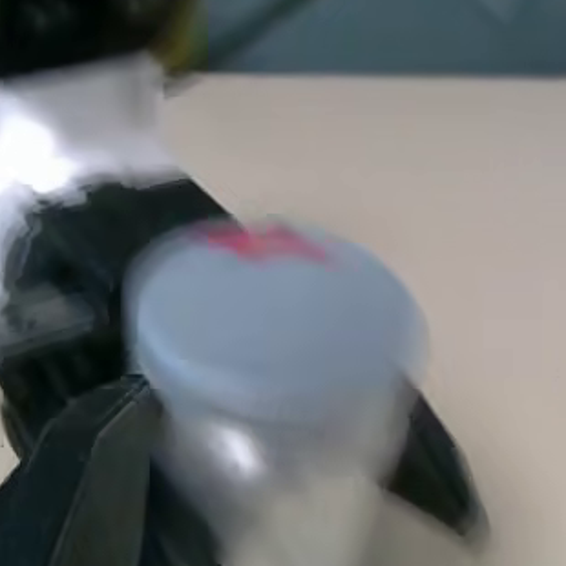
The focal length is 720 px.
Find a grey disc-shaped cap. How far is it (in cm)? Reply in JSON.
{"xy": [271, 322], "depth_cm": 12.5}
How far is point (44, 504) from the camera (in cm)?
8.2
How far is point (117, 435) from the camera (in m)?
0.101
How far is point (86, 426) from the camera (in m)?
0.098
